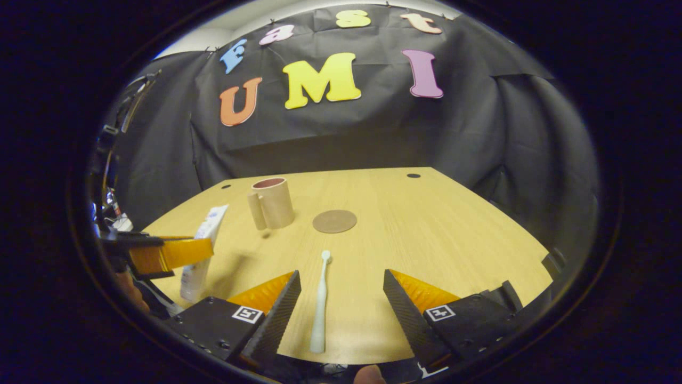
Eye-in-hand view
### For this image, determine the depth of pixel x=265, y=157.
approx. 779 mm

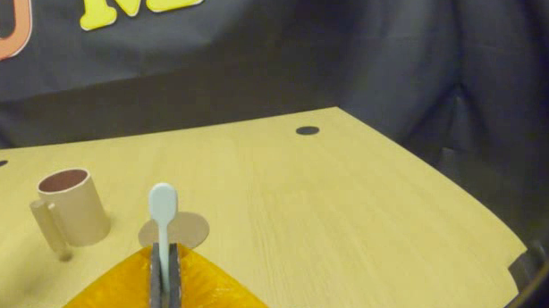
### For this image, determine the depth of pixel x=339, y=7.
approx. 632 mm

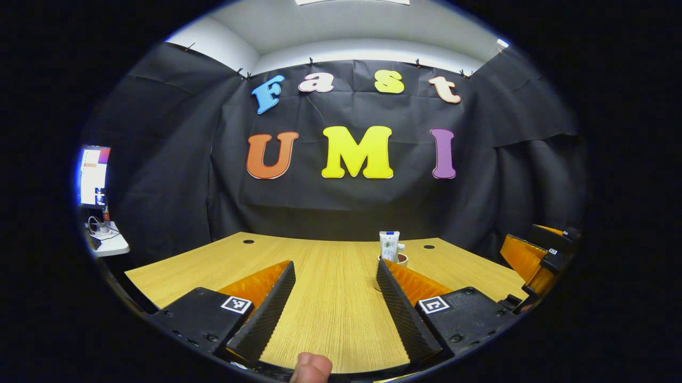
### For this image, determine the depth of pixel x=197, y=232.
approx. 500 mm

